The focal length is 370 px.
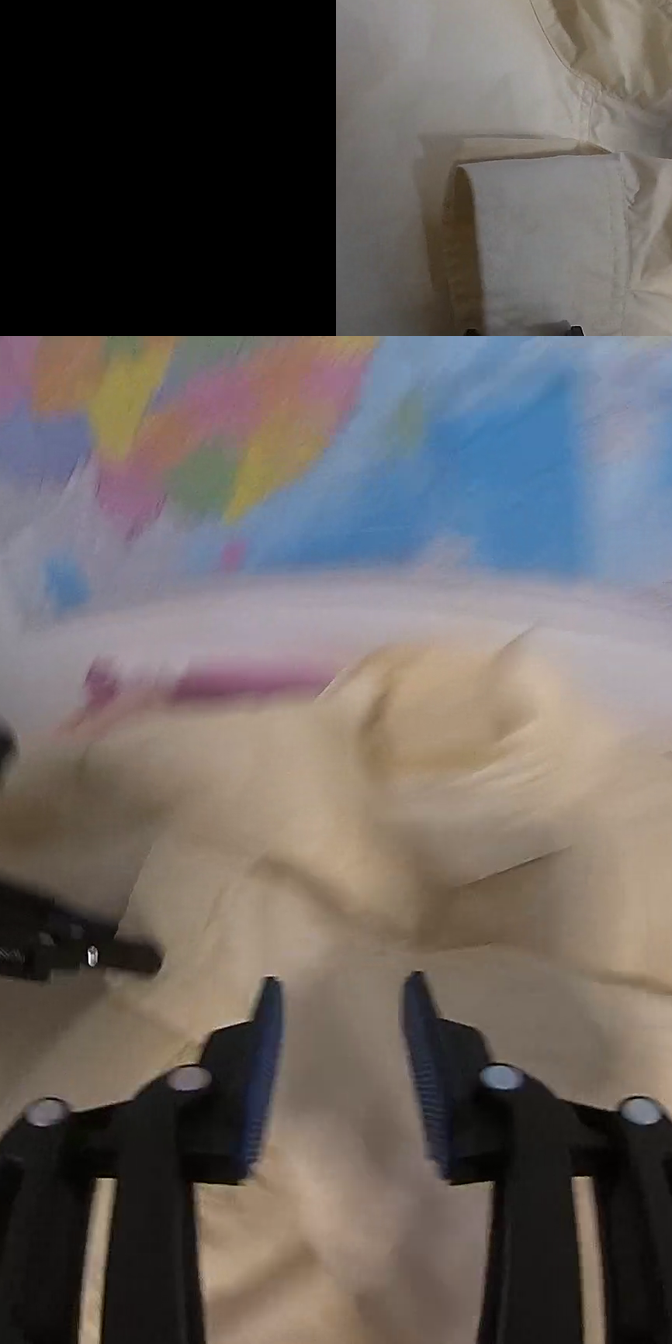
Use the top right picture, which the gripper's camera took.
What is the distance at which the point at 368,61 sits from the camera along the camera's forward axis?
0.498 ft

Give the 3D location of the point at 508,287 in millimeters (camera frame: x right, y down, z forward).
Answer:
(1, 36, 108)

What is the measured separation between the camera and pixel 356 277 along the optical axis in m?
0.124

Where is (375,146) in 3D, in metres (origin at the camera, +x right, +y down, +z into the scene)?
(-0.051, -0.010, 0.142)

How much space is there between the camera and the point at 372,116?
0.146 meters

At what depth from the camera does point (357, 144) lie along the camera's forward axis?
140 millimetres

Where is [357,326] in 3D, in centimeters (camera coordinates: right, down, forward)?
(-5.4, 5.4, 11.7)

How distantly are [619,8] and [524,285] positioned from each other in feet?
0.448

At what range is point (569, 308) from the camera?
11.5 cm

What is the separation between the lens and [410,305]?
0.419 ft

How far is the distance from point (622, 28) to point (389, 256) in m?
0.146

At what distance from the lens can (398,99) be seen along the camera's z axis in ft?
0.498

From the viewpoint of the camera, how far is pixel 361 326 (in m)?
0.118

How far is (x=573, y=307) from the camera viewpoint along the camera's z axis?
11.5cm
